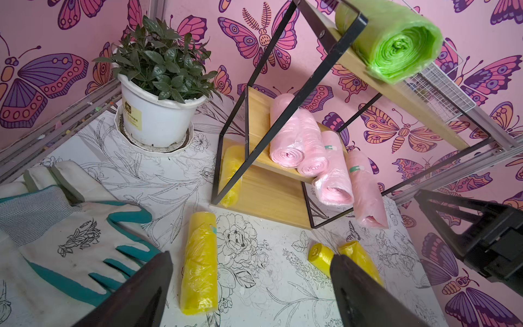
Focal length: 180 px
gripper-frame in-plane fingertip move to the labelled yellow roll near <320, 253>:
Right by 15.5 cm / down by 28.2 cm
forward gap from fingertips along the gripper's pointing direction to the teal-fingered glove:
10.4 cm
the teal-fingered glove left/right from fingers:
Left by 23.2 cm
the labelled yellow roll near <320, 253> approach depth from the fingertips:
22.3 cm
